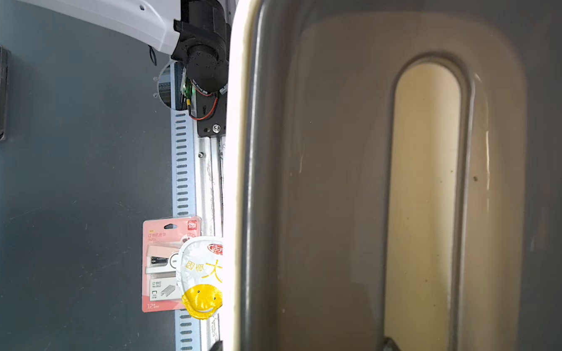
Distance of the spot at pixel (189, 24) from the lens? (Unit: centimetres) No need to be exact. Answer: 39 cm
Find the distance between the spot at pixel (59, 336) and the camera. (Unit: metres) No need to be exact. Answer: 0.46 m
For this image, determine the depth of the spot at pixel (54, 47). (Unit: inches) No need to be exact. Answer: 23 in
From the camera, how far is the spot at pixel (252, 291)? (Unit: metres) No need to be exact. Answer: 0.07 m
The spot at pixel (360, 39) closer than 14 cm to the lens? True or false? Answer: True
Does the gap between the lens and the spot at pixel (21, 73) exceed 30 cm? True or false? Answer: True
